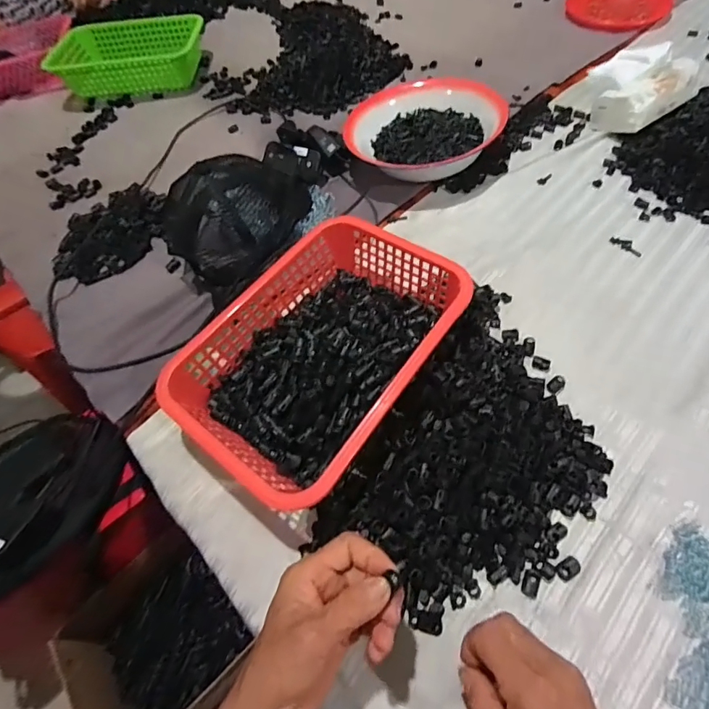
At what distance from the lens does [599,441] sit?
44.8 cm

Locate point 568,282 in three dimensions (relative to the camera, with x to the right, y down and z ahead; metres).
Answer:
(0.279, -0.095, 0.555)

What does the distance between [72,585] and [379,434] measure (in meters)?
0.57

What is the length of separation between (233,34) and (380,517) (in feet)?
3.80

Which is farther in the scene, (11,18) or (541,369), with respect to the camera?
(11,18)

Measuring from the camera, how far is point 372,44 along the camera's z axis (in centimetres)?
89.7

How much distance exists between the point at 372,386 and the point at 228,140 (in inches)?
22.96

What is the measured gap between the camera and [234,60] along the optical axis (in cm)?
98.2

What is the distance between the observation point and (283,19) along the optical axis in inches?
40.74

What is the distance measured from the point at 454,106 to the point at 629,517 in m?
0.67

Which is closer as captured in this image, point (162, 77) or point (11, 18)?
point (162, 77)

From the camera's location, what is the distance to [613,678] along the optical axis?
36.0cm

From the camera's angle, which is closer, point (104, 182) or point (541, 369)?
point (541, 369)

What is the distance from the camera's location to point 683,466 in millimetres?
419

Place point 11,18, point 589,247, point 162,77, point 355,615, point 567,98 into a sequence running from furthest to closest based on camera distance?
point 11,18, point 162,77, point 567,98, point 589,247, point 355,615

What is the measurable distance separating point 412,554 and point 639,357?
0.34m

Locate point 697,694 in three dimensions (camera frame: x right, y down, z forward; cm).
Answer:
(26.0, 25.4, 34.6)

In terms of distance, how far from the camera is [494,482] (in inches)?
16.60

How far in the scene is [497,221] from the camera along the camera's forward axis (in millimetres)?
625

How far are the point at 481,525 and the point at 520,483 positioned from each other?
0.05 meters

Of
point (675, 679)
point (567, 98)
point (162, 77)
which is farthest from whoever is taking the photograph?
point (162, 77)

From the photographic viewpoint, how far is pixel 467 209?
25.40 inches

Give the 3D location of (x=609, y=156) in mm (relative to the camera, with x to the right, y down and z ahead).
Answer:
(402, -312, 647)
